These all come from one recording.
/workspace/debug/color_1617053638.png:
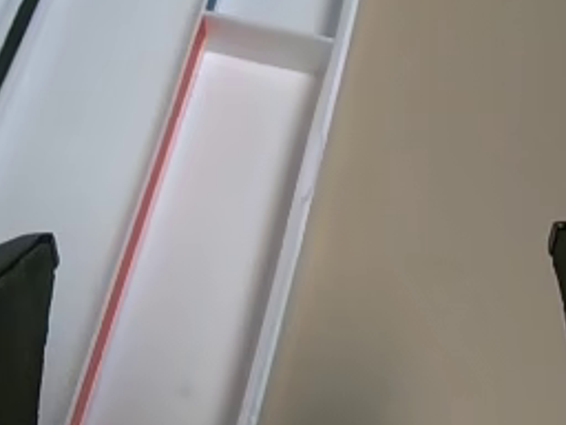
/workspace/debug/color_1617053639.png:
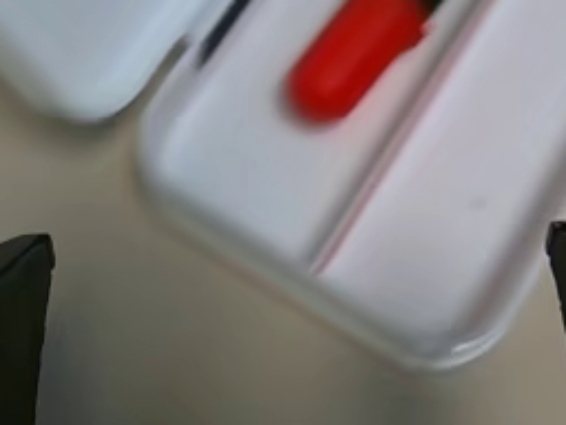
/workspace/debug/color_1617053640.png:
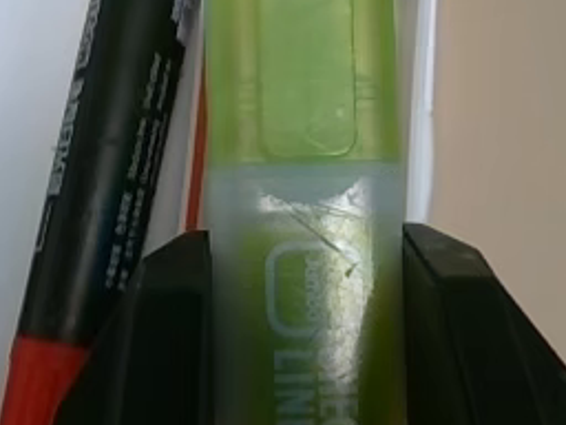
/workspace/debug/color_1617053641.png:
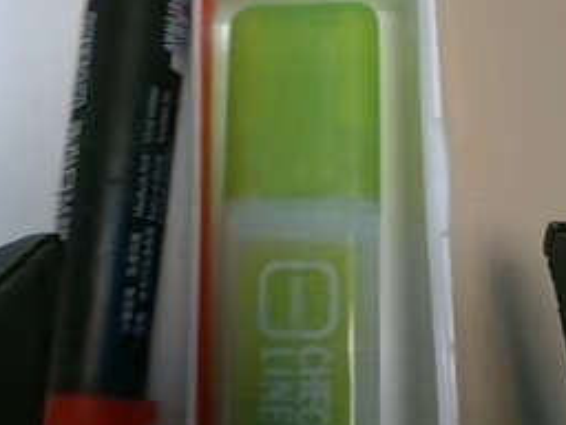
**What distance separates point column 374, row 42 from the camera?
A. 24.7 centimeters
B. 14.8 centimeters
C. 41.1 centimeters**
B.

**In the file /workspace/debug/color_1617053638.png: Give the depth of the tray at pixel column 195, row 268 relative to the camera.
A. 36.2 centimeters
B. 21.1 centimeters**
B.

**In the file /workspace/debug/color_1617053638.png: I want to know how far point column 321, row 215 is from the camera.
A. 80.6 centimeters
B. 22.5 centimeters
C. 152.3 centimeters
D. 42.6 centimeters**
B.

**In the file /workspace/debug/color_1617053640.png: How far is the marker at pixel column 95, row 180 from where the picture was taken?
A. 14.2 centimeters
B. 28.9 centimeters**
A.

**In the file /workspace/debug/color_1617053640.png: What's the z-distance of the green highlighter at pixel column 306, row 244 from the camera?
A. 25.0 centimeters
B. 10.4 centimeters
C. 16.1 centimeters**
B.

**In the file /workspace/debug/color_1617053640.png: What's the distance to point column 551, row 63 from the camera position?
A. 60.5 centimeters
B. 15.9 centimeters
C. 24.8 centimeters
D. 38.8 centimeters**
B.

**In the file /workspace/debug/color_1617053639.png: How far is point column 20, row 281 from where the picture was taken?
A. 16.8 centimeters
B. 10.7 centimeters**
B.

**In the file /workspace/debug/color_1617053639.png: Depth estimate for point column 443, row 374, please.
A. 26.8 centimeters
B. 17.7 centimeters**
B.

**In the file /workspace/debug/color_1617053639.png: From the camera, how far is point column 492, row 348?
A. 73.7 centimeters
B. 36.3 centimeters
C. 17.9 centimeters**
C.

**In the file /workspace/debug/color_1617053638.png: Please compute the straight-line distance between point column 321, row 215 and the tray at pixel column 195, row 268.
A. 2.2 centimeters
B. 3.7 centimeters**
B.

